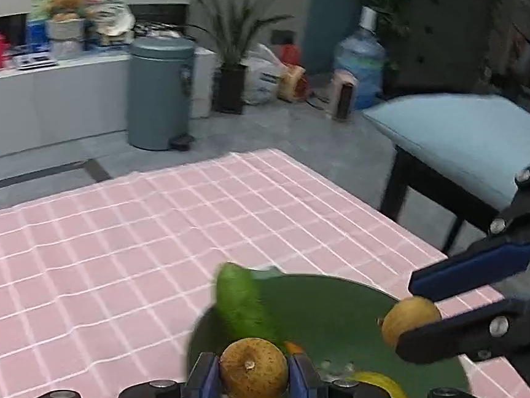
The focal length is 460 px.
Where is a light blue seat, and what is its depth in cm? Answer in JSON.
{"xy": [460, 135], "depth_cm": 67.9}
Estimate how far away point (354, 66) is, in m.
2.22
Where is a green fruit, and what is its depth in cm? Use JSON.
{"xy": [242, 304], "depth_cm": 29.5}
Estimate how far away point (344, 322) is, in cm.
36.8
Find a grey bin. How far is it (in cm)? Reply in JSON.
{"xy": [159, 91], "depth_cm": 149.7}
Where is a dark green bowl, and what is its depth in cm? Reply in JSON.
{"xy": [319, 304], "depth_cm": 36.5}
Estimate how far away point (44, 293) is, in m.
0.41
